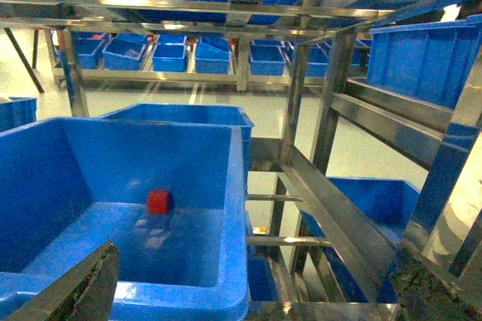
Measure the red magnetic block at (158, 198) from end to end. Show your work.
Actual size: about 4.6 cm
Opposite edges: (158, 189), (158, 213)
Size in the image = 213 - 189 = 24 px
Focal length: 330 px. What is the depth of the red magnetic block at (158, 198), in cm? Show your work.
Depth = focal length * actual size / size in the image = 330 * 4.6 / 24 = 63.2 cm
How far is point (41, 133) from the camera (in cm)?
57.0
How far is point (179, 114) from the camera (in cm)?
104.3
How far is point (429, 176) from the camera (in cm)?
33.5
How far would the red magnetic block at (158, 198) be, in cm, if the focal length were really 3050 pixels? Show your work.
Depth = focal length * actual size / size in the image = 3050 * 4.6 / 24 = 584.6 cm
